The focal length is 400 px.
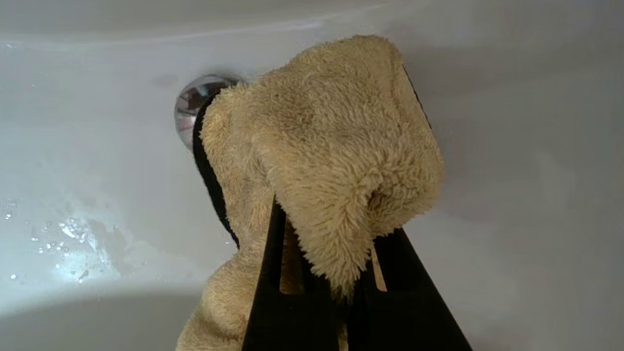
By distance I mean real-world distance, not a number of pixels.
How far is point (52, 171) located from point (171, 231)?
0.439 ft

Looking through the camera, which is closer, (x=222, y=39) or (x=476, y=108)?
(x=476, y=108)

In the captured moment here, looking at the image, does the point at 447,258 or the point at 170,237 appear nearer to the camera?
the point at 447,258

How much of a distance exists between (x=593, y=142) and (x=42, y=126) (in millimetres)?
439

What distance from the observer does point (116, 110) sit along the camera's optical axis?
1.202 ft

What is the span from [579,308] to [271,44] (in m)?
0.275

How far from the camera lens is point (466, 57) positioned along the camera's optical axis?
0.244m

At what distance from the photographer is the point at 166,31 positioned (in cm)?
30.9

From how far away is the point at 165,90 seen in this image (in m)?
0.357

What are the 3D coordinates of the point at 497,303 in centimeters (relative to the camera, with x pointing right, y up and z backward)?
(12.2, -8.5, -26.4)

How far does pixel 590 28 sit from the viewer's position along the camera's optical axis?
0.208 m

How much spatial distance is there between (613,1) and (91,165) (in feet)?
1.345

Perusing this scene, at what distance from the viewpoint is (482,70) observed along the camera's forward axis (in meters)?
0.242

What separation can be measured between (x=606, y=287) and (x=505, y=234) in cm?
6.0

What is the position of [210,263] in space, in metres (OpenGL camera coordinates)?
(-0.096, -0.083, -0.368)

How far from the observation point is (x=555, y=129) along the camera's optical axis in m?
0.229

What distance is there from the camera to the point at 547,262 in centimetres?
24.6

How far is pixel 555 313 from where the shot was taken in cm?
24.8

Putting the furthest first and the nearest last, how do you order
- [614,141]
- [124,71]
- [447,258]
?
1. [124,71]
2. [447,258]
3. [614,141]

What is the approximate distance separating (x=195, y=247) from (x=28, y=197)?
0.177 meters

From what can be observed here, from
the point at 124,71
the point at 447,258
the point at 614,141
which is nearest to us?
the point at 614,141

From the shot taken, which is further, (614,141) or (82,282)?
(82,282)

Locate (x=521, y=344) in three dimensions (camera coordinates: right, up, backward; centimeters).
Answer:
(13.6, -11.0, -25.9)
